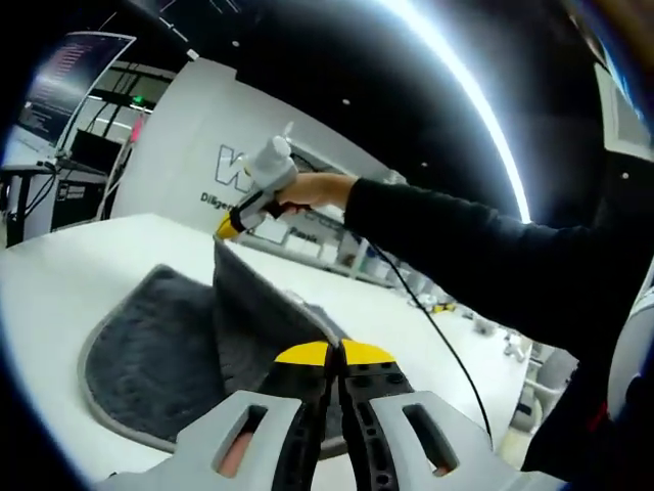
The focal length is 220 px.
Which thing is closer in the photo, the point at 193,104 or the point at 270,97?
the point at 193,104

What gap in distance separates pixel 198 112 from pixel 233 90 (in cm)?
55.9

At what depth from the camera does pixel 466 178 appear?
2.998 m

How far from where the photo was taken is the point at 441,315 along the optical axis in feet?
3.618

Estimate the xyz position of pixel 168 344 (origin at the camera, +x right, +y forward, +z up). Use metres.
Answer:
(-0.162, 0.154, -0.099)

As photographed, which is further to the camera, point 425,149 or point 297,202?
point 425,149

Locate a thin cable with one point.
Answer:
[439, 338]

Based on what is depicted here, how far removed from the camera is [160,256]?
38.5 centimetres

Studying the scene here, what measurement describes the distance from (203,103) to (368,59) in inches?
79.37

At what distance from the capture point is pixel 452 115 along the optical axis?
6.236 feet

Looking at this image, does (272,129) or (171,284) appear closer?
(171,284)

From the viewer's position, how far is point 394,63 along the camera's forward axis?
5.041 feet

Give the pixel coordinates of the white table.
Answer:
[81, 265]

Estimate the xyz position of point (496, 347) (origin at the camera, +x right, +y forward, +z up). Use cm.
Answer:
(71.1, 64.9, -44.0)

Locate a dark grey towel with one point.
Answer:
(153,357)

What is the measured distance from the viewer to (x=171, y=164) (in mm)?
1938

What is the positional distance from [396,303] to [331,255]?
6.270 ft

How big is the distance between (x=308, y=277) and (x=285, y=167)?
663mm

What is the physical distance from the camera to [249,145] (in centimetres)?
246.5

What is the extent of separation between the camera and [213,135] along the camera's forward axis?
7.131 feet
